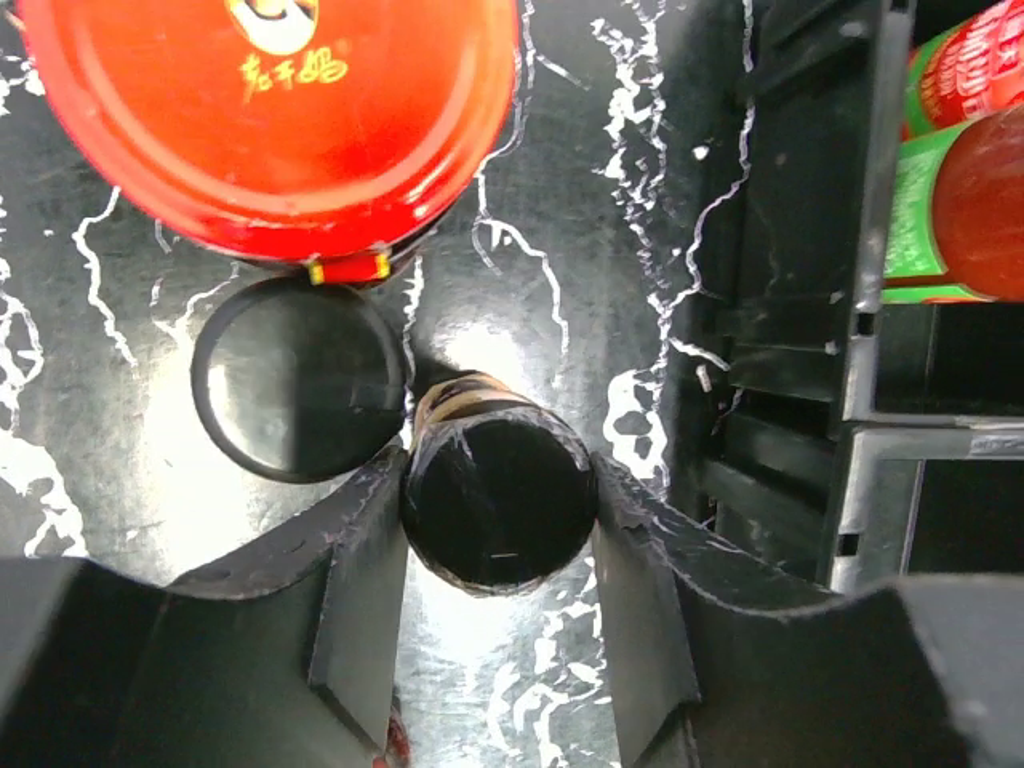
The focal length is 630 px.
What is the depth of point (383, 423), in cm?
12.4
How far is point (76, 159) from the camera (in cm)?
19.7
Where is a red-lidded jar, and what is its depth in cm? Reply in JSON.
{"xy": [296, 132], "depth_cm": 8.6}
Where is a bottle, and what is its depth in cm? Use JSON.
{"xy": [957, 223], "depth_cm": 16.6}
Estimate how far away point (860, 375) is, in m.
0.178
